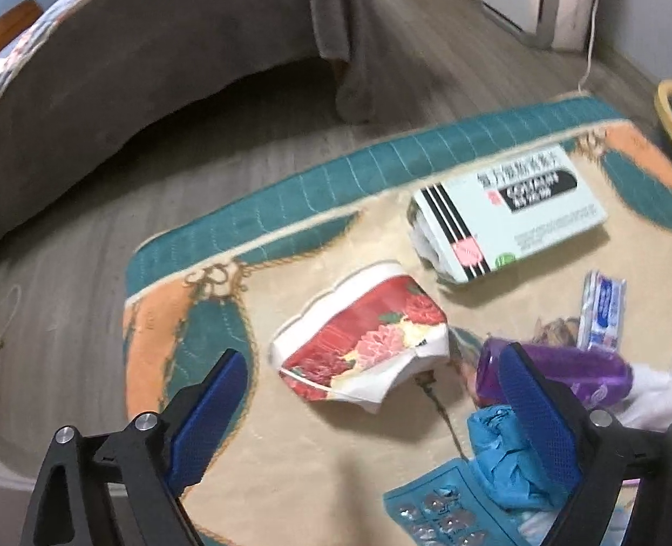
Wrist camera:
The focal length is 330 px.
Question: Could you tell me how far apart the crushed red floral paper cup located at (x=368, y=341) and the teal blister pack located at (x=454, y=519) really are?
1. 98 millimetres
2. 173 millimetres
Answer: 1

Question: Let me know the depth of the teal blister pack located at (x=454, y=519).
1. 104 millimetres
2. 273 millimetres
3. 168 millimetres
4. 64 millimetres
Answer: 1

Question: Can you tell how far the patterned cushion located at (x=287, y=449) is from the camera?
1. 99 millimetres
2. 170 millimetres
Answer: 2

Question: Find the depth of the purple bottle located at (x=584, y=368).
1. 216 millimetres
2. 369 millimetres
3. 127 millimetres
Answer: 3

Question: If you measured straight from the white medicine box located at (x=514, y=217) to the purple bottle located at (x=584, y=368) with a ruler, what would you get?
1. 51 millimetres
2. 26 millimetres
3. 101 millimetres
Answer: 3

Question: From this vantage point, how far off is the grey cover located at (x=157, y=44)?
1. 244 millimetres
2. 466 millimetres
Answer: 2

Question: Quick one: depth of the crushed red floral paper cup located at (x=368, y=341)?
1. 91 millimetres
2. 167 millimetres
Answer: 2

